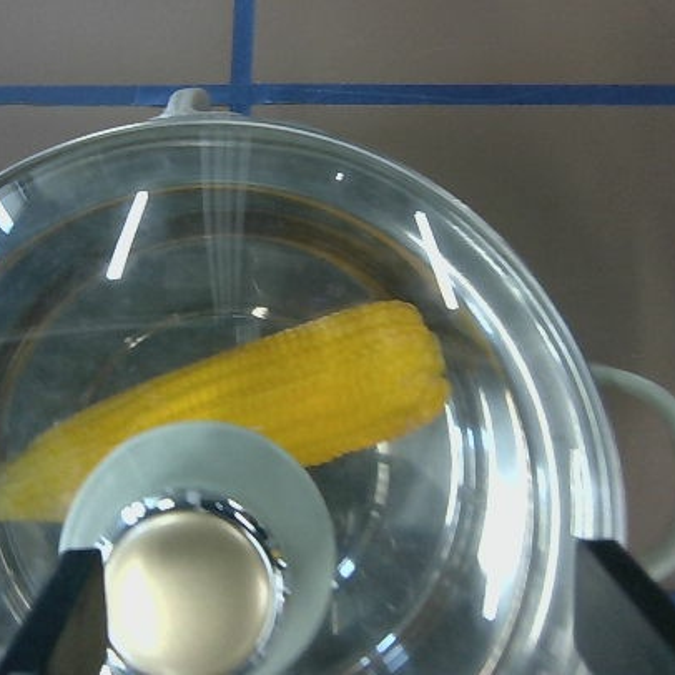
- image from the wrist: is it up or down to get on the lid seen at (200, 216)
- Pointing the TCP at the lid seen at (200, 216) means moving it in the image up.
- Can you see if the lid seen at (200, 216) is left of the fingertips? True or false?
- True.
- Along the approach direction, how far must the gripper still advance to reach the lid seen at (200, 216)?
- The lid seen at (200, 216) lies ahead of the gripper tips, along the gripper axis, by 0.116 m.
